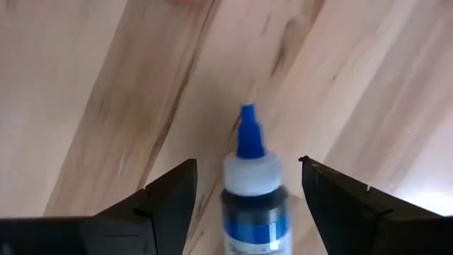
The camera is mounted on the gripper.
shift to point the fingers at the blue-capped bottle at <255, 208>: 0.1 centimeters right, 1.3 centimeters down
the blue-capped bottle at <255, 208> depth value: 10.2 centimeters
